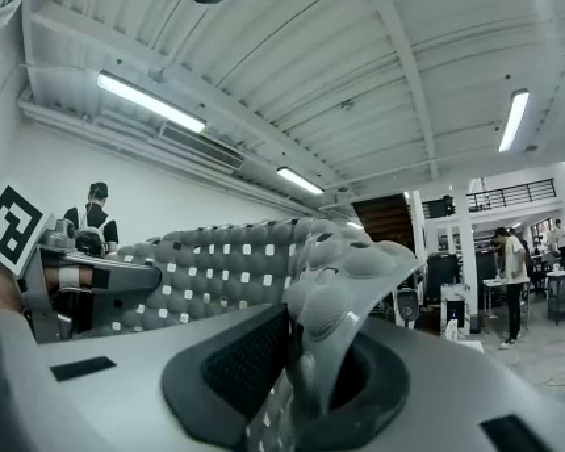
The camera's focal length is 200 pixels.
From the viewpoint of this photo, pixel 247,145 is 9 feet away.
Pixel 163,185 sits 9 feet from the camera.
By my estimate, pixel 247,199 is 13 feet from the camera.
The depth of pixel 203,113 is 7 feet.
